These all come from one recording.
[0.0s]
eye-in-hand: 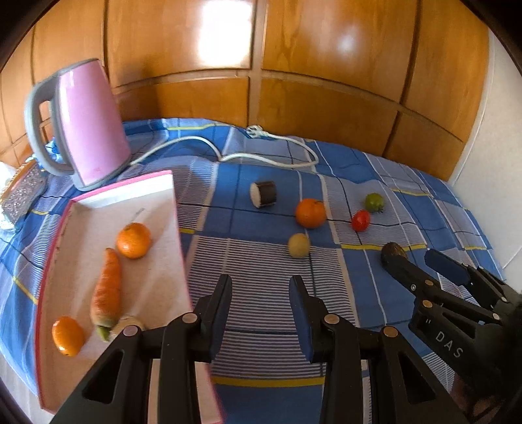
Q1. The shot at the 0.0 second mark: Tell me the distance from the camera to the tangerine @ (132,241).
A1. Approx. 17.2 cm.

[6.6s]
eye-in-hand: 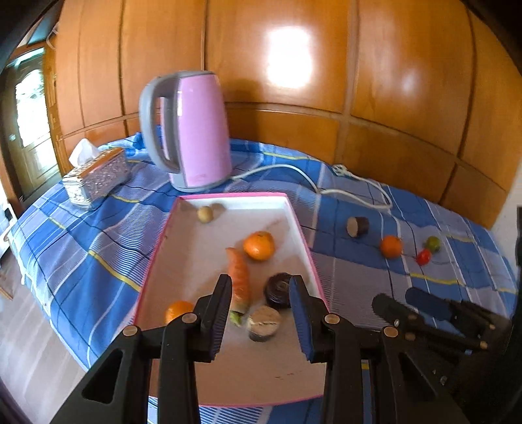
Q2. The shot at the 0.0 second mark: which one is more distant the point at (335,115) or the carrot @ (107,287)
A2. The point at (335,115).

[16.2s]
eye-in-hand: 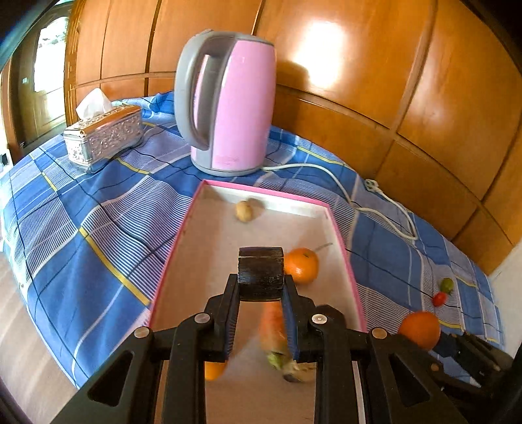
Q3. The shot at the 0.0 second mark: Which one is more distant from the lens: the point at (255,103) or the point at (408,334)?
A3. The point at (255,103).

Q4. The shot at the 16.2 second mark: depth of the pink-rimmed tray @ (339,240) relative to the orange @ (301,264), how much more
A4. Approx. 4.0 cm.

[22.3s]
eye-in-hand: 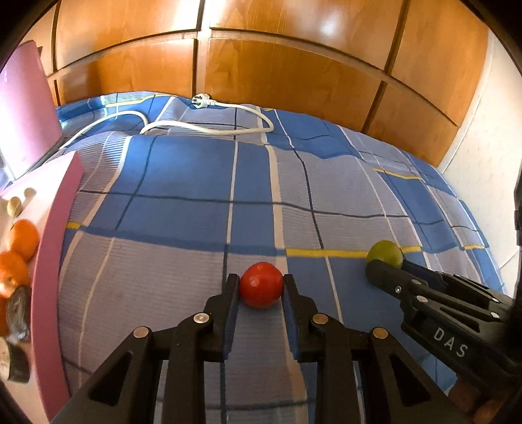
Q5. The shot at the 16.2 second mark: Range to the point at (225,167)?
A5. Approx. 31.2 cm.

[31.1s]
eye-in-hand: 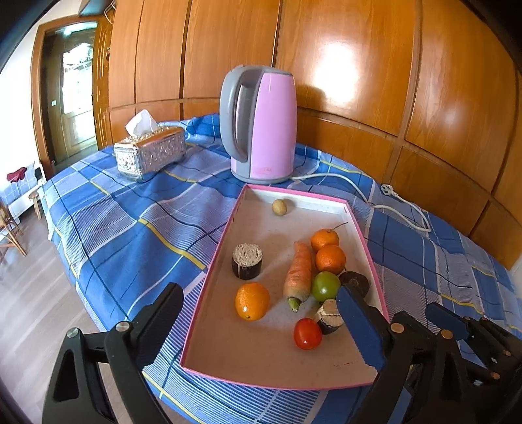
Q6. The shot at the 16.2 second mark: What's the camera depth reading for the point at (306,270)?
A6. Approx. 19.3 cm.

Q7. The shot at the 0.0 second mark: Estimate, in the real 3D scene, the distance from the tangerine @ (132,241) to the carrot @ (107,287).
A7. Approx. 5.5 cm.

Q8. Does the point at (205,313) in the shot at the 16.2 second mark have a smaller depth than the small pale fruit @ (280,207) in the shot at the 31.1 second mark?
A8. Yes.

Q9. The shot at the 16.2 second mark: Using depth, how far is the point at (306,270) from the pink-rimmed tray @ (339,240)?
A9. Approx. 7.1 cm.

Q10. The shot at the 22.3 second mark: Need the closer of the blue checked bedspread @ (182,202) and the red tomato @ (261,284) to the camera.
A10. The red tomato.

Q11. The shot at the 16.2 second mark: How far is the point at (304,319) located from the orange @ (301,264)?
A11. Approx. 11.8 cm.

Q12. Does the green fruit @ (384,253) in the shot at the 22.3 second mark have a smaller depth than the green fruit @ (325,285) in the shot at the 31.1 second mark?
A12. Yes.

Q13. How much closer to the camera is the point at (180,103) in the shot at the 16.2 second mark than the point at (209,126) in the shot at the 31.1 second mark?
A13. 41.8 cm.

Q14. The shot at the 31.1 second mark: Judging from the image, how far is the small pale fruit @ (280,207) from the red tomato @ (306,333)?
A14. Approx. 20.0 cm.

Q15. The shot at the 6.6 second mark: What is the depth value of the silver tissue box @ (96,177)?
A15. Approx. 33.5 cm.

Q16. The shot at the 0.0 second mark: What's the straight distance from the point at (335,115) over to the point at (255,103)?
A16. Approx. 18.9 cm.

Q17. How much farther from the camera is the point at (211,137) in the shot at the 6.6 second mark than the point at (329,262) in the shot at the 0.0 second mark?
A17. 12.0 cm.

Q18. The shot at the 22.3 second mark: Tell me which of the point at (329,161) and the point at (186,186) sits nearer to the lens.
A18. The point at (186,186).

